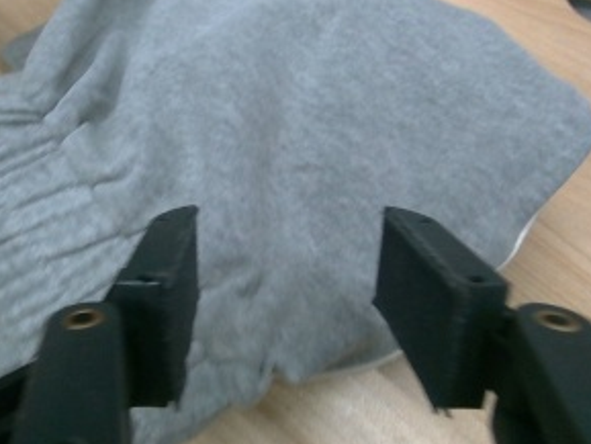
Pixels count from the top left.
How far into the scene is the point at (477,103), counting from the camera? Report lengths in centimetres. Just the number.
16.9

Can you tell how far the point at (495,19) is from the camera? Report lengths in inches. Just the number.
10.4

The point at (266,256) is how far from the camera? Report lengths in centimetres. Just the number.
12.9

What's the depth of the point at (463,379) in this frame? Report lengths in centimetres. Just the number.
7.7

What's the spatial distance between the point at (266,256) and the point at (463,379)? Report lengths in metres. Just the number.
0.065

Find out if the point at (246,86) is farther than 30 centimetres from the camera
no

